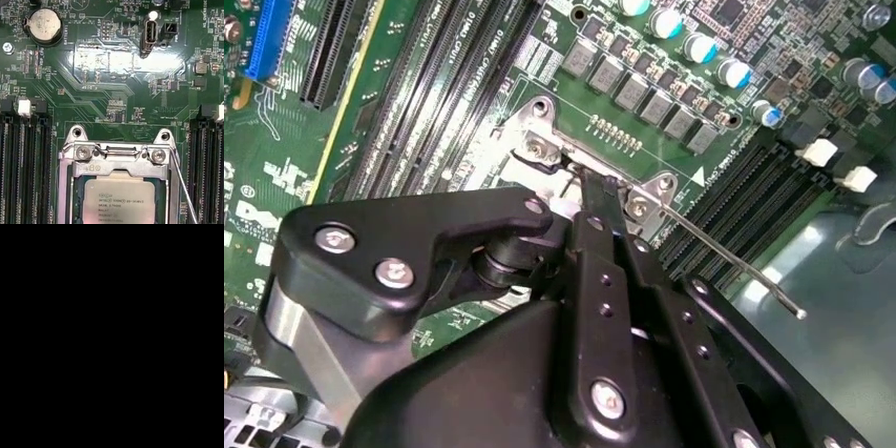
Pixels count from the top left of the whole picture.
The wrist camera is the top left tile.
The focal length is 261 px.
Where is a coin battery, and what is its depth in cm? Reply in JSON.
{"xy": [45, 26], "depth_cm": 16.0}
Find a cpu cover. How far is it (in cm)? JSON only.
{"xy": [65, 206], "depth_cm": 16.3}
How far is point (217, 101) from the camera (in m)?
0.165
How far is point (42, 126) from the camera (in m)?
0.158
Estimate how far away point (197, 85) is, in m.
0.165
